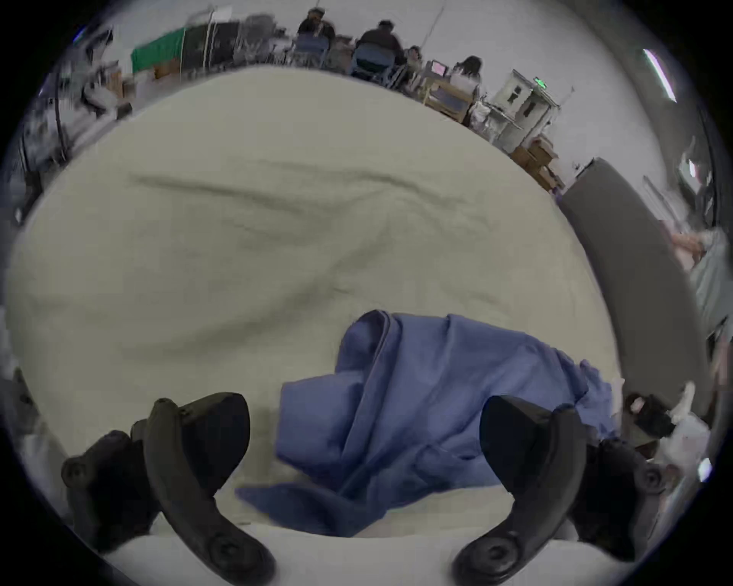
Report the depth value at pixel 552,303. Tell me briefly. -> The camera is 0.313 meters from pixel 552,303.
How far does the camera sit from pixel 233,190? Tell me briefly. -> 0.185 meters from the camera.
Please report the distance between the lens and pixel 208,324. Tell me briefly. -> About 0.125 meters from the camera.
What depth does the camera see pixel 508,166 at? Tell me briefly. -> Approximately 0.739 meters.
